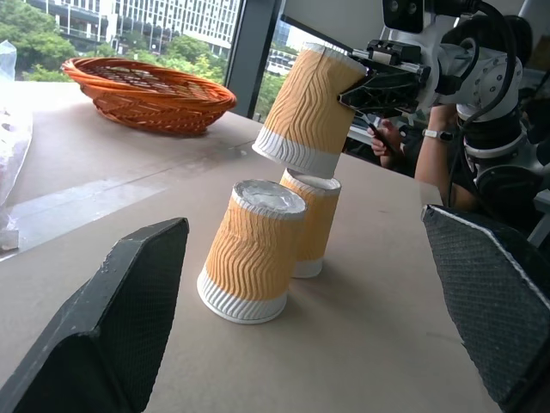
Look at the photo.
Q: Could you figure out which of the spot at (x=378, y=237) and the held cup is farther away? (Use "can't see it" if it's out of view.)
A: The spot at (x=378, y=237), it's more distant.
Q: Could you estimate how far the spot at (x=481, y=229) is from the camera?
A: That's 0.074 meters.
